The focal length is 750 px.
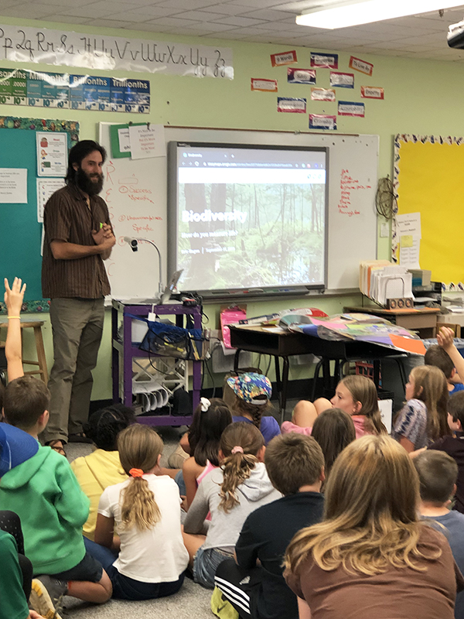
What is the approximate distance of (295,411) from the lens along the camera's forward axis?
3.80m

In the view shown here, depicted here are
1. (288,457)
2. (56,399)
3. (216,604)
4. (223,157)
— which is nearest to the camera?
(288,457)

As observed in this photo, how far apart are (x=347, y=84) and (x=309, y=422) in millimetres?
3377

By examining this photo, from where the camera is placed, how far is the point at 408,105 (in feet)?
21.0

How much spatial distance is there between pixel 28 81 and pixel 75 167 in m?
0.71

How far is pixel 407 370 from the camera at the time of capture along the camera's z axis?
17.3ft

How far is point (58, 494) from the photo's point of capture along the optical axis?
7.26 feet

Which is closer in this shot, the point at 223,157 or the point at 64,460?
the point at 64,460

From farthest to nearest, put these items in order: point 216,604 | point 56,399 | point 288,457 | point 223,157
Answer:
1. point 223,157
2. point 56,399
3. point 216,604
4. point 288,457

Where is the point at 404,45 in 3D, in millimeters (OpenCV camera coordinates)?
(1343, -2052, 5855)

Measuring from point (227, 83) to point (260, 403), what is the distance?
3.03 meters

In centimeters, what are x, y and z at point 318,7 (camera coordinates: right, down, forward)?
(53, -187, 466)

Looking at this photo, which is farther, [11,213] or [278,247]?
[278,247]

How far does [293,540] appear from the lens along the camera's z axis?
4.72ft

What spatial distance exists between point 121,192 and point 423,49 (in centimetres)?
275

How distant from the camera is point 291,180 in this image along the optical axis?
584 cm

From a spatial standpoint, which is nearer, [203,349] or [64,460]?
[64,460]

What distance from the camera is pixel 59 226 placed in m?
4.45

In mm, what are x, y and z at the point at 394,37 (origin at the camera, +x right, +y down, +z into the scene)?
(1204, -2011, 5574)

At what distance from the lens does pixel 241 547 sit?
6.78ft

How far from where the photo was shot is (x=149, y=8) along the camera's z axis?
462 centimetres

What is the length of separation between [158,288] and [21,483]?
3.24m

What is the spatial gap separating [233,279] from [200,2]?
200 centimetres
